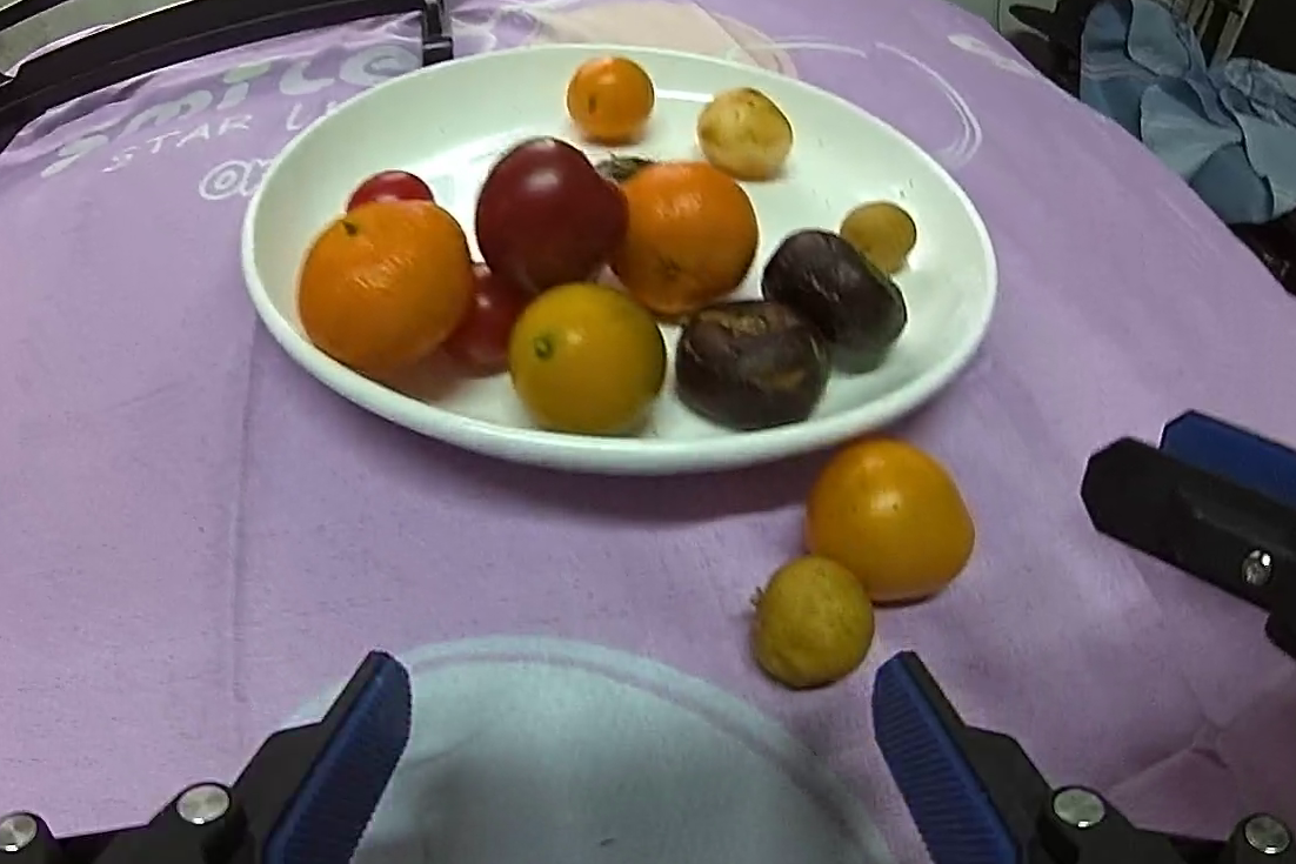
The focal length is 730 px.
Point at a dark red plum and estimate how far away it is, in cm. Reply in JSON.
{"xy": [546, 213], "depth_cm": 16.4}
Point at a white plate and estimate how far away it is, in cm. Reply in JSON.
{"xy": [943, 343], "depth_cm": 19.5}
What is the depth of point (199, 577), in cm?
15.8
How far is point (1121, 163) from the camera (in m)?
0.34
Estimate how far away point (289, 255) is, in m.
0.21
